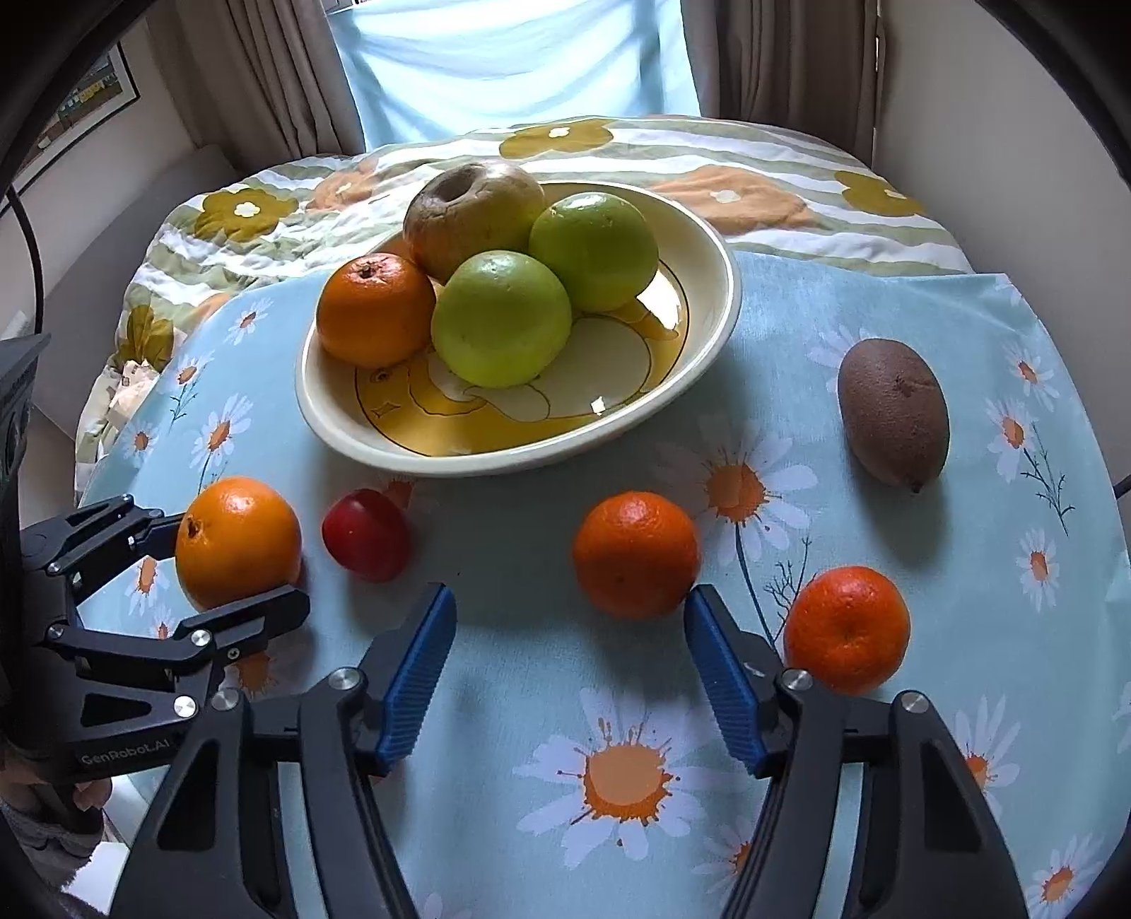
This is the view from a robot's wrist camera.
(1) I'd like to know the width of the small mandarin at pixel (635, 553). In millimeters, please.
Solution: 35 millimeters
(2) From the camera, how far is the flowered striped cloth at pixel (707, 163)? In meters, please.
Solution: 0.62 meters
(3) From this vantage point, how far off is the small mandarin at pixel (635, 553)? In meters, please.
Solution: 0.11 meters
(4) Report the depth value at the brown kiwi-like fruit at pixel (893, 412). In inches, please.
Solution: 5 inches
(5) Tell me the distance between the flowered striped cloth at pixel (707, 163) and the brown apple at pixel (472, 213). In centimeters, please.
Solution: 74 centimeters
